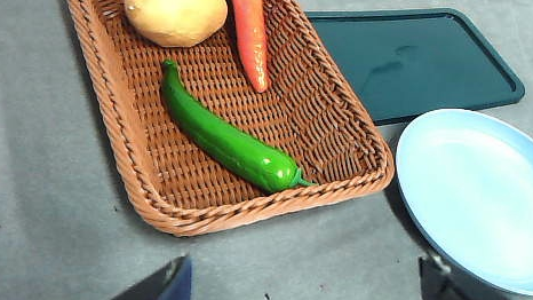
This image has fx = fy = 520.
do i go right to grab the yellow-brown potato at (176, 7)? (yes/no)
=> No.
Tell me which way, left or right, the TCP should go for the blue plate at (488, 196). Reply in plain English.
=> It's right for the blue plate at (488, 196).
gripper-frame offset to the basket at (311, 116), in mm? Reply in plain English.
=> In the tool frame, the offset from the fingertips to the basket at (311, 116) is 3 millimetres to the right, 42 millimetres down and 309 millimetres forward.
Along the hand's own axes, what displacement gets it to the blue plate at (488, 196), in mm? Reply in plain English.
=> Move the gripper 169 millimetres to the right, 126 millimetres down and 331 millimetres forward.
